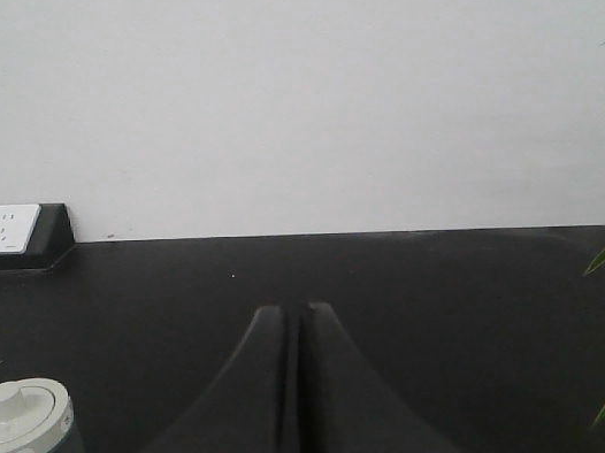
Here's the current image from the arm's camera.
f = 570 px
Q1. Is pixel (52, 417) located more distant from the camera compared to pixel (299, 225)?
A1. No

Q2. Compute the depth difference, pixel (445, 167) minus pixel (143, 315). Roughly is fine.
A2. Around 13 cm

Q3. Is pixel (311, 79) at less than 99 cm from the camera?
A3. Yes

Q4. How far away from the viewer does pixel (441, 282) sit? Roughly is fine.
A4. Around 71 cm

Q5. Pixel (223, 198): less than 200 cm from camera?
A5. Yes

